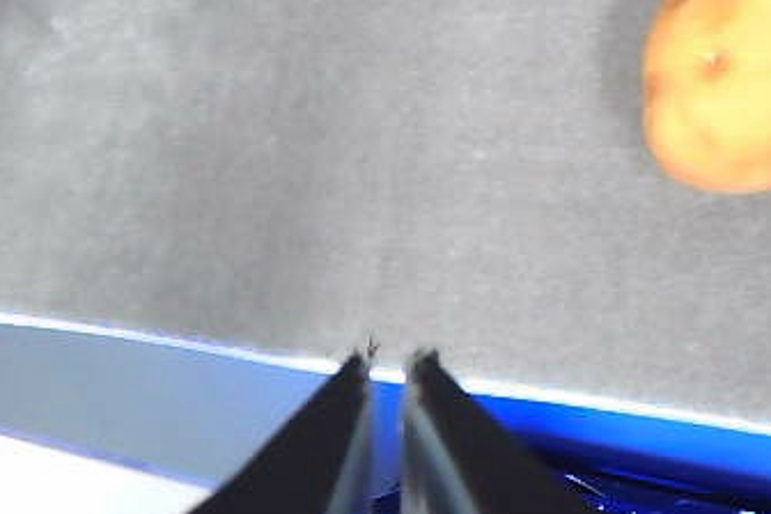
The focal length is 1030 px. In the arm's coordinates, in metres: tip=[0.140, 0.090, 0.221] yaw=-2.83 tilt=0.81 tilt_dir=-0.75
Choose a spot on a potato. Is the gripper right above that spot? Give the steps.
Potato: pixel (769, 42)
Spot straight below the gripper: (715, 459)
Offset right in the image ≈ 0.035 m
Offset up in the image ≈ 0.108 m
Image right, in the arm's axes = (cos(yaw), sin(yaw)) = (cos(-2.83), sin(-2.83)) = (-0.952, -0.307)
Image up, in the arm's axes = (-sin(yaw), cos(yaw)) = (0.307, -0.952)
Move = offset right × image right + offset up × image up = 0.035 × (-0.952, -0.307) + 0.108 × (0.307, -0.952) = (0.000, -0.114) m
New position = tip + move = (0.140, 0.090) + (0.000, -0.114) = (0.140, -0.024) m
Length of the move = √(0.000² + (-0.114)²) = 0.114 m
Lined up (within 0.02 m)? 0.114 ≥ 0.02, so no
